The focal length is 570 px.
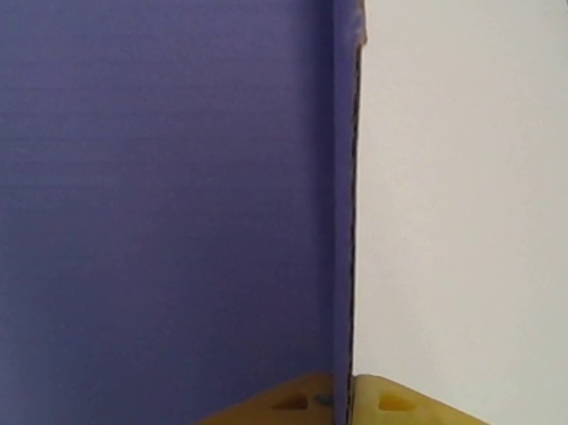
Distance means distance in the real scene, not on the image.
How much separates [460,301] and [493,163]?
9.9 cm

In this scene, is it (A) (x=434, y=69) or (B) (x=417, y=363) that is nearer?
(B) (x=417, y=363)

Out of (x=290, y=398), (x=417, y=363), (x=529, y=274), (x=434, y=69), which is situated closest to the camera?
(x=290, y=398)

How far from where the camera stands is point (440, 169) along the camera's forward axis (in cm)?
30.1

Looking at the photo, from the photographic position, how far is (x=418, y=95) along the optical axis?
298mm

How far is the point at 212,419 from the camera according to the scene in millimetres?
77

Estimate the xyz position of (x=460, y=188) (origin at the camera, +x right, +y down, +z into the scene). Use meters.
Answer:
(0.100, -0.014, 0.312)

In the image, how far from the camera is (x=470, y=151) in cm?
32.5

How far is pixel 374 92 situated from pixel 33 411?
196mm

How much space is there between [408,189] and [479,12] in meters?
0.163

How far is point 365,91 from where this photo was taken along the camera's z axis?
268 millimetres

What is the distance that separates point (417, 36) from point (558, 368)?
0.235 metres

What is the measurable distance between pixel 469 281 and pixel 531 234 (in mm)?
89

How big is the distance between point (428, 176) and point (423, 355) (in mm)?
92

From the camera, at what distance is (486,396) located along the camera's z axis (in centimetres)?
29.7

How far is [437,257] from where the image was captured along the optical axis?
28.7cm

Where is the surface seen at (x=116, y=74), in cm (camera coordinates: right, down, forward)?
(-4.1, -3.4, 14.1)

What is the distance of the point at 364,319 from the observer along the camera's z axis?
0.802ft

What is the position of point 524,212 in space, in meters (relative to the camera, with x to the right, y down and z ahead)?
(0.159, 0.000, 0.359)

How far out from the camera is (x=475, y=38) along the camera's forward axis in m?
0.351

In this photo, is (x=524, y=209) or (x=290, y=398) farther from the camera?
(x=524, y=209)

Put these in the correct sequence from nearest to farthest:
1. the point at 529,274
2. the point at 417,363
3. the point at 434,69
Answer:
1. the point at 417,363
2. the point at 434,69
3. the point at 529,274

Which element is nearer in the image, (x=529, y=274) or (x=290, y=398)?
(x=290, y=398)
